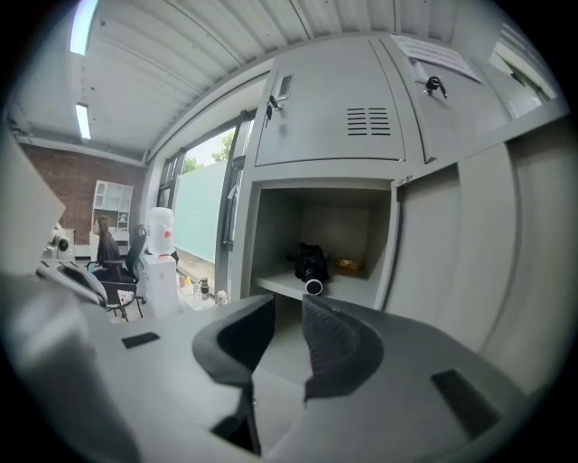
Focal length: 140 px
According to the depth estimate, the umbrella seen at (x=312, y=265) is 314 mm from the camera.
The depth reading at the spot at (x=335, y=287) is 300 mm.
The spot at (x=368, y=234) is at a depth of 466 mm.
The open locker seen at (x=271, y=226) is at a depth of 394 mm.
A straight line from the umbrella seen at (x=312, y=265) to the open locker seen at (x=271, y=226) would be 161 mm long.
